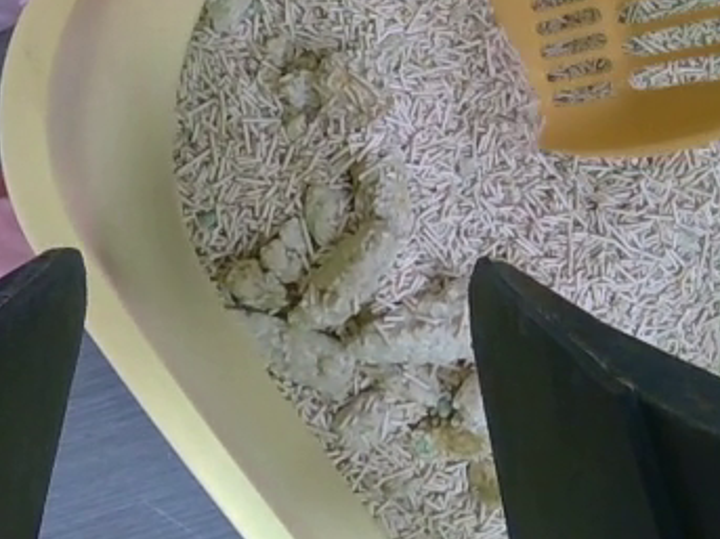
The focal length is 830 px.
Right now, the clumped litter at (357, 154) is 12 cm from the gripper tips.
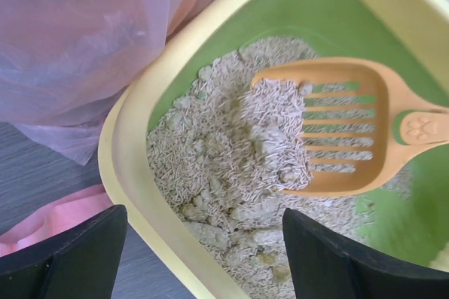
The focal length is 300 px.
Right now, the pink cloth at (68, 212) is 18 cm from the gripper tips.
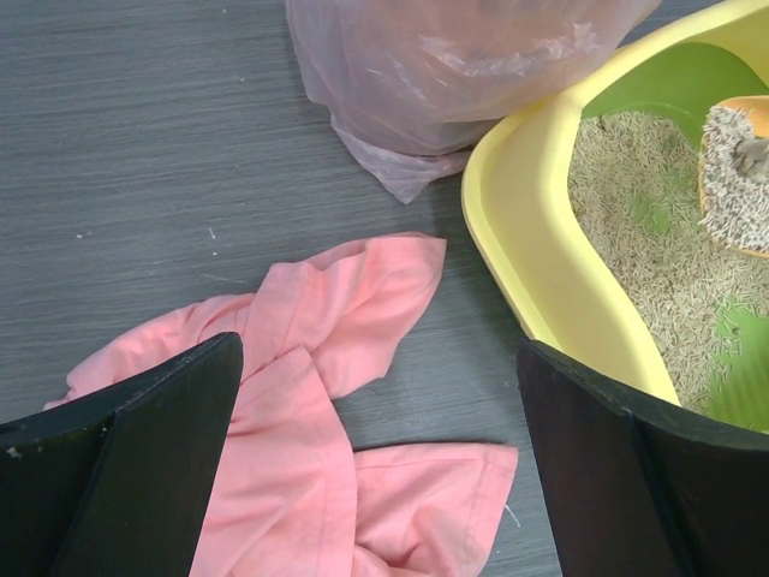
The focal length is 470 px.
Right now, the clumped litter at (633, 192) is 37 cm from the gripper tips.
